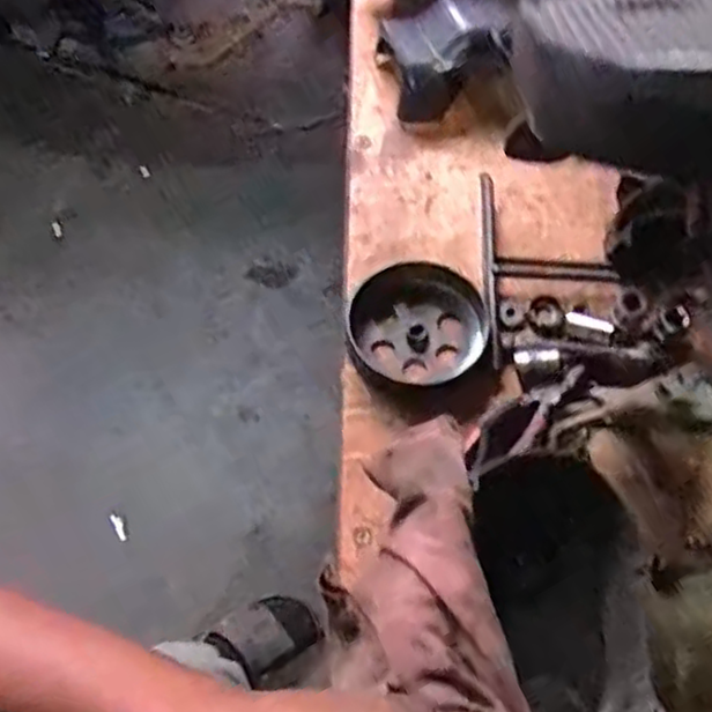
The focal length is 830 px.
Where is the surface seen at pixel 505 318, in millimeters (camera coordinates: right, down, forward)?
(132, -31, 716)

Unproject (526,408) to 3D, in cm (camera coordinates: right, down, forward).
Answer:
(14.0, 4.4, 66.0)

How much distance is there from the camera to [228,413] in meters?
1.499

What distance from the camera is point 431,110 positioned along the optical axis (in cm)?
80.0

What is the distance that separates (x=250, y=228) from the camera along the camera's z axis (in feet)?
5.693

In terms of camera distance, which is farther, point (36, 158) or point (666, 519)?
point (36, 158)

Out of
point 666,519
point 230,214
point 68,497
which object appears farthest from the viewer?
point 230,214

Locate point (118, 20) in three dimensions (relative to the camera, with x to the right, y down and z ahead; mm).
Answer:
(-463, -663, 1776)

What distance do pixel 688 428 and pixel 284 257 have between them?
1.123 m

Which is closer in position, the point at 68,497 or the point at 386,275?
the point at 386,275

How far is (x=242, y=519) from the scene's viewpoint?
1399 mm

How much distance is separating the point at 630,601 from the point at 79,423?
1.177m

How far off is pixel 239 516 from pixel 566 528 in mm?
899

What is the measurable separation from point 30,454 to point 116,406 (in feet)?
0.522

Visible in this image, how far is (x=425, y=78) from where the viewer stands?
79.1cm

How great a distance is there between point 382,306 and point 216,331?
0.929 metres

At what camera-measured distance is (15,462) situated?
1.459 meters

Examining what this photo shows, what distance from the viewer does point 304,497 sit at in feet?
4.588

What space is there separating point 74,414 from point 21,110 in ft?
2.181

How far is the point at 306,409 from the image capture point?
4.848 ft

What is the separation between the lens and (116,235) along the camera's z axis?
1.743 meters

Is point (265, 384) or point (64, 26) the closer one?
point (265, 384)

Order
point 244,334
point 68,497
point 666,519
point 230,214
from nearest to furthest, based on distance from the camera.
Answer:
point 666,519
point 68,497
point 244,334
point 230,214
